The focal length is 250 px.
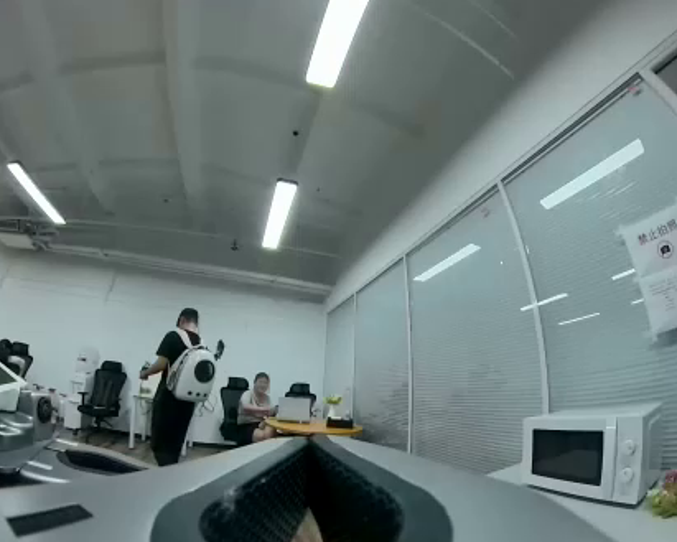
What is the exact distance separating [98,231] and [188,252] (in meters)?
1.734

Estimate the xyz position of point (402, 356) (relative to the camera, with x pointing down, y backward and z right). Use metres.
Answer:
(0.712, -2.005, 0.556)

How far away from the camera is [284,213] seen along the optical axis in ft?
8.130

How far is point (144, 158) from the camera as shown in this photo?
101.70 inches

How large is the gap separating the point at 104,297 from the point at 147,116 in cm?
269.5

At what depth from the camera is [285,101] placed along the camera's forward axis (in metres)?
2.233

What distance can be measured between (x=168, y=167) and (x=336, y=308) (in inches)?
120.05

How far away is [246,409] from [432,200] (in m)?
2.952

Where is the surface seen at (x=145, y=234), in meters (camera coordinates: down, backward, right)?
(-0.707, -3.446, -3.135)

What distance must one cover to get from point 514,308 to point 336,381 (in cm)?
243.4

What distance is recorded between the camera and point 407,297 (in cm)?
213.9

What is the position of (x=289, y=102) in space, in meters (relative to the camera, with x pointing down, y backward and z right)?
(-1.668, -2.251, -0.445)

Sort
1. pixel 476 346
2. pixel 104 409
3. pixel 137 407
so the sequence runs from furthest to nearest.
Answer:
pixel 137 407
pixel 104 409
pixel 476 346

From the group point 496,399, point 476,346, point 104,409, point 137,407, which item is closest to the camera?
point 496,399

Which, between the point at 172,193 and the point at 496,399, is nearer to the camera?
the point at 496,399

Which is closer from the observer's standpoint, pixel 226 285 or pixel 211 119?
pixel 211 119

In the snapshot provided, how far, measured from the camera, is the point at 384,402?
6.710 ft

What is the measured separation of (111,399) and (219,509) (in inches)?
157.80

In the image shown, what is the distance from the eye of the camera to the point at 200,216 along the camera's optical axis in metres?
3.539

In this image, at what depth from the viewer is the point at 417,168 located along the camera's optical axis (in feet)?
7.890

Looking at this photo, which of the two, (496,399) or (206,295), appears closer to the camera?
(496,399)

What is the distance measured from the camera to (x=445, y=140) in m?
2.066

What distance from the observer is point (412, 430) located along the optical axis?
1.621 meters
